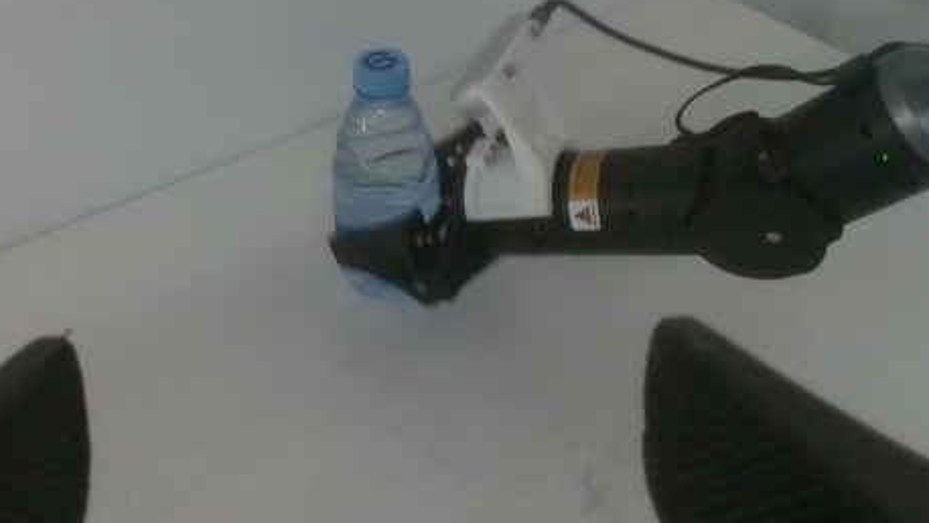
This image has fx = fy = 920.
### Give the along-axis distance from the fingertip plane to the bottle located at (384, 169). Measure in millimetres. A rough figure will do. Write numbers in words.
three hundred eighty-one millimetres

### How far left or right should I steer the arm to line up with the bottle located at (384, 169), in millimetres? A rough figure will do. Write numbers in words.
right by twenty-four millimetres

